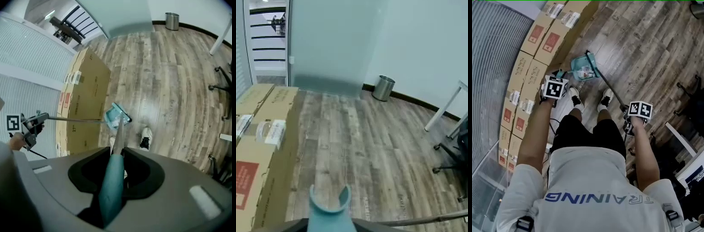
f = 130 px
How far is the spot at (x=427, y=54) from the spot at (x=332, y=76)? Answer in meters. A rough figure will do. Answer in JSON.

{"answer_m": 1.38}

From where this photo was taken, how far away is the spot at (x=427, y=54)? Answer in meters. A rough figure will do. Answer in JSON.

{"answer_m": 1.80}

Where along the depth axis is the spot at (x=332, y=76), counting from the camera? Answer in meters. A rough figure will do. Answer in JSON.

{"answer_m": 1.58}

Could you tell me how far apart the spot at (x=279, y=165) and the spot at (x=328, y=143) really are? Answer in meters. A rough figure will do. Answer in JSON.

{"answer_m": 0.64}

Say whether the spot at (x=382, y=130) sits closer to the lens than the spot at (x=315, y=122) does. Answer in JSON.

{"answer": false}

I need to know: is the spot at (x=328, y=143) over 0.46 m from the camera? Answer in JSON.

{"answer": true}

